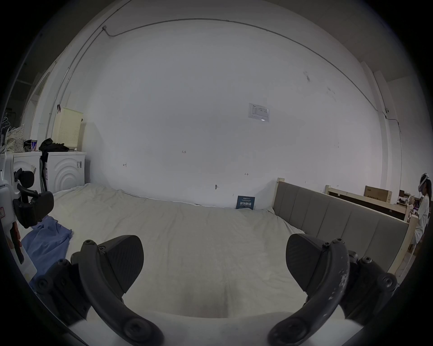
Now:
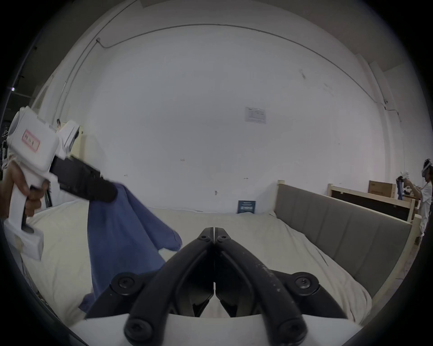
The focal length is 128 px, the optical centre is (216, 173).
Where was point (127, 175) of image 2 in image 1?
[126, 165]
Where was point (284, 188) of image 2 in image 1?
[284, 185]
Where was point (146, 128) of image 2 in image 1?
[149, 118]
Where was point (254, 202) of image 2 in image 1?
[253, 198]
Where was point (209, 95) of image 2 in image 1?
[214, 89]
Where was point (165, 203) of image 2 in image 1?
[163, 195]
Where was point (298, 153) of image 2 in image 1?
[298, 152]
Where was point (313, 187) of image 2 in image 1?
[311, 187]
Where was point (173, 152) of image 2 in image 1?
[175, 143]
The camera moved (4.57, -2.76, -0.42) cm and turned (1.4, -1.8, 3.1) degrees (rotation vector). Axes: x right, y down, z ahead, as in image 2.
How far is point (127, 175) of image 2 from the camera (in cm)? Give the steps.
Match in image 1: (126, 165)
Lens distortion: too large to triangulate
Depth: about 116.6 cm
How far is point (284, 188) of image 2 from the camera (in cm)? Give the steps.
Match in image 1: (284, 185)
Lens distortion: too large to triangulate
Depth: about 100.4 cm
